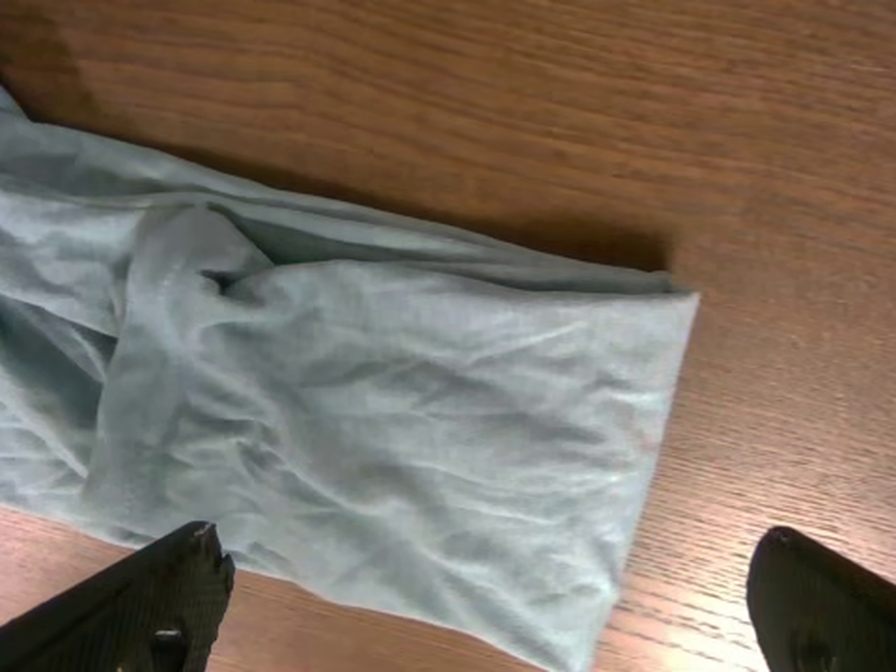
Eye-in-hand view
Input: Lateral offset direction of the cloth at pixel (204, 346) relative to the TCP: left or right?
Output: left
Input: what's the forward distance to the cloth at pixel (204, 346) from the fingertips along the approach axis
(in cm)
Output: 10.9
